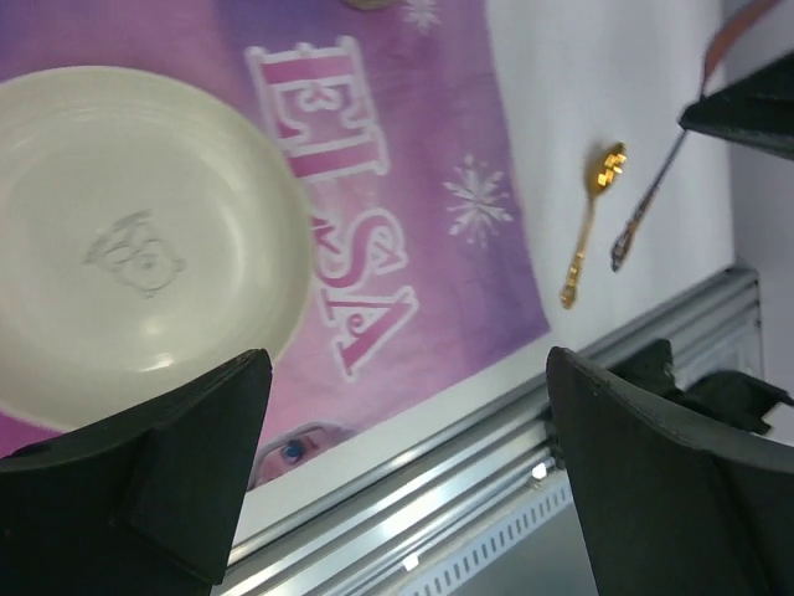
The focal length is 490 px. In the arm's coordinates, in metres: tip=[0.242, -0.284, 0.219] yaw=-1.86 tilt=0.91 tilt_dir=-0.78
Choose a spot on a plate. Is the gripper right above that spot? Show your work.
Plate: at (155, 242)
Where the gripper would land: (256, 304)
Error right in the image ≈ -0.058 m
Error up in the image ≈ 0.040 m
Image right, in the arm's axes = (cos(yaw), sin(yaw)) = (cos(-1.86), sin(-1.86)) = (-0.285, -0.958)
Image up, in the arm's axes = (-sin(yaw), cos(yaw)) = (0.958, -0.285)
Move = error right × image right + error up × image up = -0.058 × (-0.285, -0.958) + 0.040 × (0.958, -0.285) = (0.055, 0.044) m
New position = tip + move = (0.242, -0.284) + (0.055, 0.044) = (0.297, -0.240) m
Length of the move = √(0.055² + 0.044²) = 0.070 m
Lined up (within 0.02 m)? 0.070 ≥ 0.02, so no
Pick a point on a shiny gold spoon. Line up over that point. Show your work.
Shiny gold spoon: at (602, 174)
Where the gripper would land: (256, 304)
Error right in the image ≈ 0.327 m
Error up in the image ≈ 0.106 m
Image right, in the arm's axes = (cos(yaw), sin(yaw)) = (cos(-1.86), sin(-1.86)) = (-0.285, -0.958)
Image up, in the arm's axes = (-sin(yaw), cos(yaw)) = (0.958, -0.285)
Move = error right × image right + error up × image up = 0.327 × (-0.285, -0.958) + 0.106 × (0.958, -0.285) = (0.008, -0.343) m
New position = tip + move = (0.242, -0.284) + (0.008, -0.343) = (0.250, -0.627) m
Length of the move = √(0.008² + (-0.343)²) = 0.343 m
Lined up before the move (within 0.02 m)? 0.343 ≥ 0.02, so no
